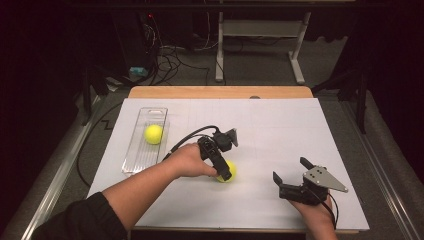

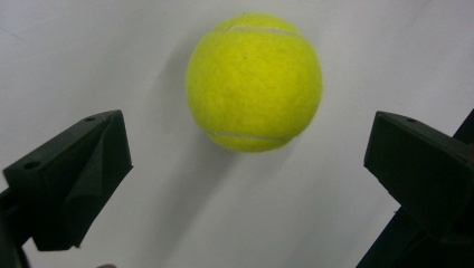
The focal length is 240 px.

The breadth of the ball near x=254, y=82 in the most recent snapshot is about 5.8 centimetres.
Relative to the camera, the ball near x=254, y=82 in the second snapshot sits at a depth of 9.3 centimetres.
